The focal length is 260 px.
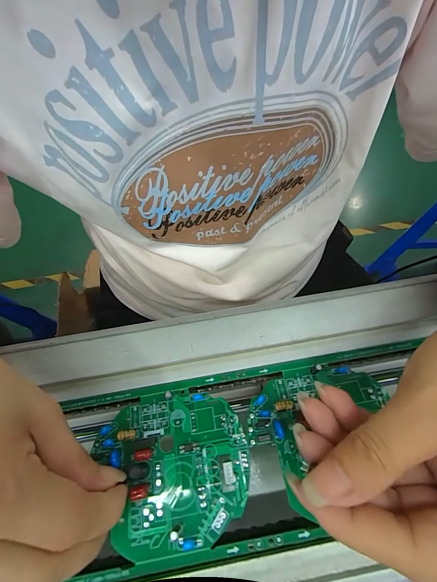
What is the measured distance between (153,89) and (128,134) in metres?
0.027

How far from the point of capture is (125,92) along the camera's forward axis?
0.138 metres

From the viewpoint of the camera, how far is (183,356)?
187 millimetres

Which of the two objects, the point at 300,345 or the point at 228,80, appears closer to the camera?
the point at 228,80

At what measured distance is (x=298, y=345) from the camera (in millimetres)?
191

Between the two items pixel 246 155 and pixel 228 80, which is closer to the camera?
pixel 228 80

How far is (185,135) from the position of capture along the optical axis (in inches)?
6.28

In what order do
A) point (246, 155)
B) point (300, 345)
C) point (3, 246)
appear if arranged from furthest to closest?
1. point (3, 246)
2. point (300, 345)
3. point (246, 155)

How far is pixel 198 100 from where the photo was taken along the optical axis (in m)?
0.146

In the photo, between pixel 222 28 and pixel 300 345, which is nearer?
pixel 222 28

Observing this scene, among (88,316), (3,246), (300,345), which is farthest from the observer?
(88,316)

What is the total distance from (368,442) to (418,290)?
158 mm

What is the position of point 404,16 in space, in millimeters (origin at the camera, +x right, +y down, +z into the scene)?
(94, -139, 134)

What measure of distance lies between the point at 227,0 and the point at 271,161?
3.04 inches

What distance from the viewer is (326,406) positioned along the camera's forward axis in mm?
127

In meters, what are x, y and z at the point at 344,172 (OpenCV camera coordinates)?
(0.096, -0.090, 0.200)

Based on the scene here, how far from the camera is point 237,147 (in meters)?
0.161

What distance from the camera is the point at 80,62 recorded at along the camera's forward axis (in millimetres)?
128

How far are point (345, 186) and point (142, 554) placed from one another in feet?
0.895

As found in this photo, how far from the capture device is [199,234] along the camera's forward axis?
22.3cm

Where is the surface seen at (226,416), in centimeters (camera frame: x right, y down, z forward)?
(0.5, 8.4, 17.6)

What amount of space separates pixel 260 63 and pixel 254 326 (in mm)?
155

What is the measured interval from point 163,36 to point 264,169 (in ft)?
0.282
